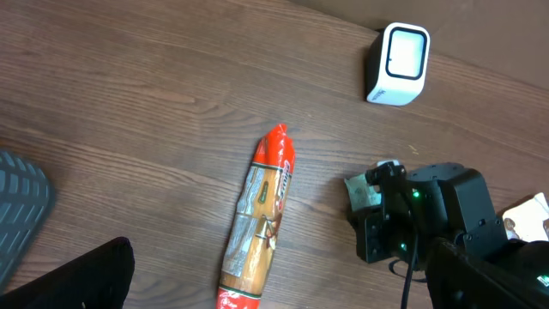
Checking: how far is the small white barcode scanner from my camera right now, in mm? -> ~475 mm
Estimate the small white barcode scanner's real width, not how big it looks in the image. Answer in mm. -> ~105 mm
